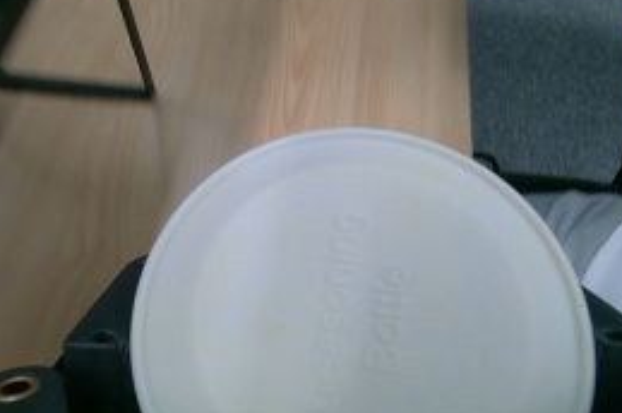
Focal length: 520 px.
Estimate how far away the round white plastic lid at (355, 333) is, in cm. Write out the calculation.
Real size ≈ 6.4 cm
Edges: (133, 333), (591, 333)
Size in pixels = 591 - 133 = 458 px
Distance from the camera = focal length · real size / size in pixels = 520 · 6.4 / 458 = 7.3 cm
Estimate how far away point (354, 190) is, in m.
0.082
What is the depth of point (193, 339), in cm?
7.4
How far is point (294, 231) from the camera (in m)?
0.080
